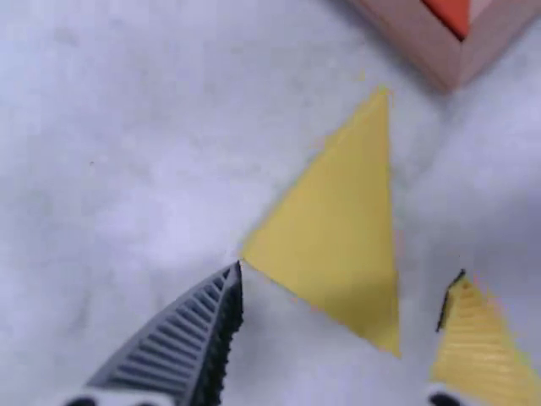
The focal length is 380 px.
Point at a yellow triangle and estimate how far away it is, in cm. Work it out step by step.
Position in the image: (324, 244)
Opposite edges: (257, 229), (391, 222)
Span in the image = √((391 - 257)² + (229 - 222)²) = 134 px
Physical span ≈ 4.4 cm
Depth = focal length · physical span / span in the image = 380 · 4.4 / 134 = 12.5 cm
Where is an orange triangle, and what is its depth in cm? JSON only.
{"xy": [459, 20], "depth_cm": 10.2}
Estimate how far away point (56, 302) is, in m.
0.145
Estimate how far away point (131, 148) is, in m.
0.122
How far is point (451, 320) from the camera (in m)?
0.098
